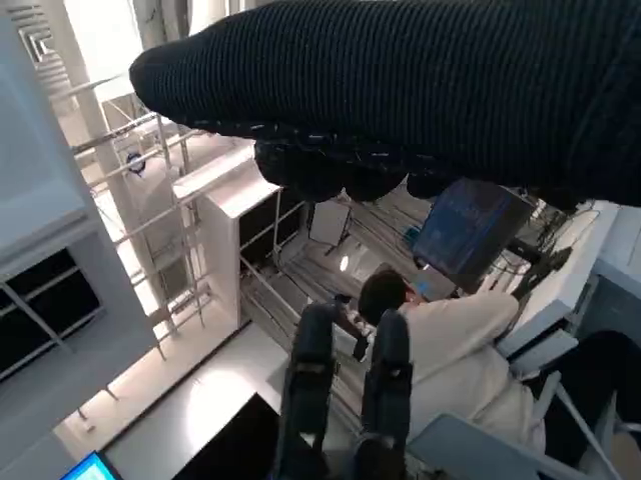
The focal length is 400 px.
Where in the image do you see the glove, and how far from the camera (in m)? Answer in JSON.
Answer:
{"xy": [421, 90], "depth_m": 0.062}

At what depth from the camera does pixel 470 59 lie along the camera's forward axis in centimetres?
5.8

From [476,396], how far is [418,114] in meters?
1.03

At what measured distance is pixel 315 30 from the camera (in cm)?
6.5

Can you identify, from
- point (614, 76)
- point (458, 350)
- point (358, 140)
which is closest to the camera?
point (614, 76)

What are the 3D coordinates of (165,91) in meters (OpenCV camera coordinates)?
(-0.031, -0.029, 0.080)

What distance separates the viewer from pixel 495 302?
39.21 inches

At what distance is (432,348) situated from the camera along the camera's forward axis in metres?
0.92

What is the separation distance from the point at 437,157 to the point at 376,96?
1.4 cm

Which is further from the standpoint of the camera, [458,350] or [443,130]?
[458,350]

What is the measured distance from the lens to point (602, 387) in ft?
3.58

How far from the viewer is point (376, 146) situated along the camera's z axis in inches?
2.73

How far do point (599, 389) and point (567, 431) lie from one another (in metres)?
0.18

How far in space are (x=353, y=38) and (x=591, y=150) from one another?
0.04 m

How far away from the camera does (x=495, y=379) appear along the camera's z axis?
0.96 m

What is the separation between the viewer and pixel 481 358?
959mm

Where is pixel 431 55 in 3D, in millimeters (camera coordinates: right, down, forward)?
(17, -27, 59)

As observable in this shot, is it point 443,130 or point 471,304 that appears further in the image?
point 471,304
